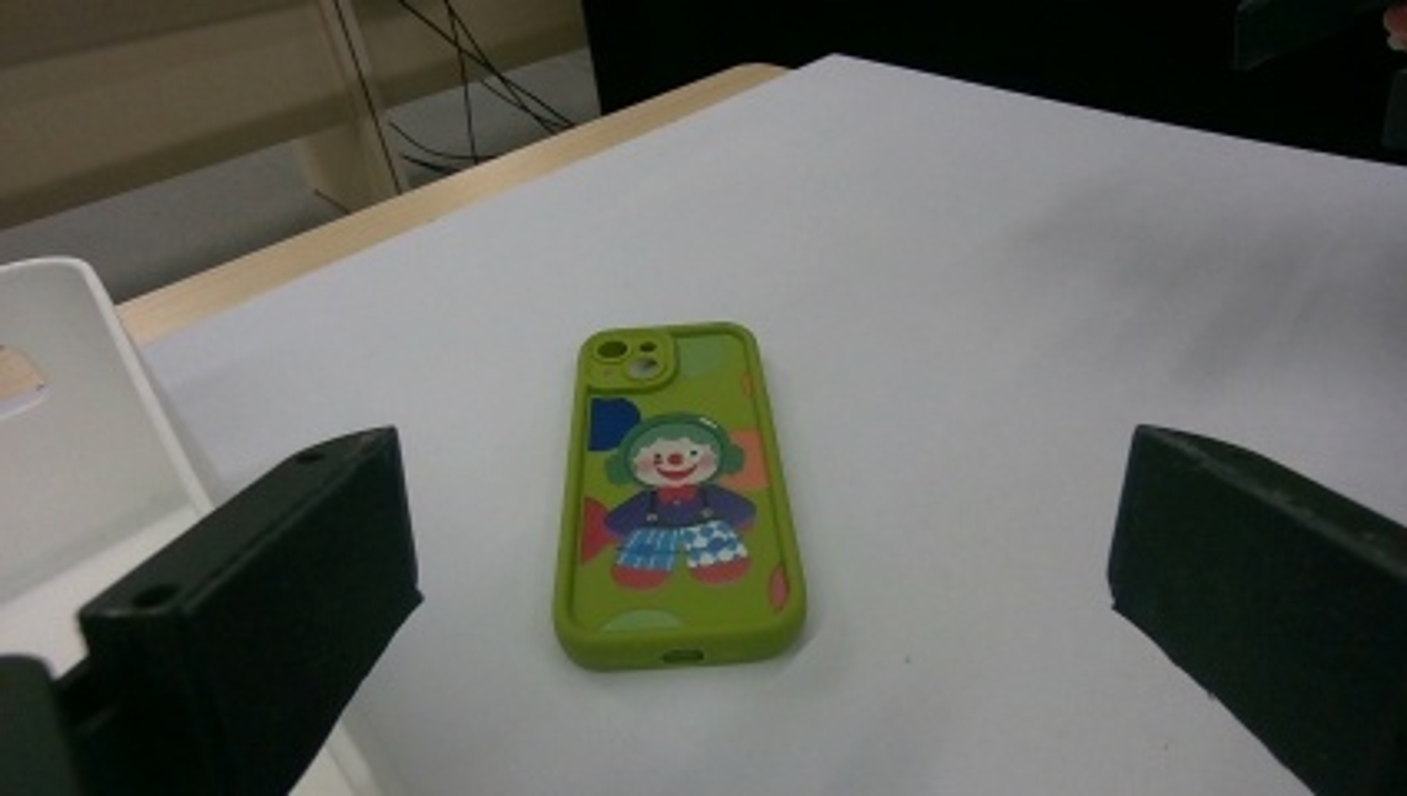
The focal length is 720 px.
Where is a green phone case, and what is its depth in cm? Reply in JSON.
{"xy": [681, 585], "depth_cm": 22.0}
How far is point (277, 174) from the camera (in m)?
2.190
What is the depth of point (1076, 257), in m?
0.372
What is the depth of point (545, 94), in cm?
245.0
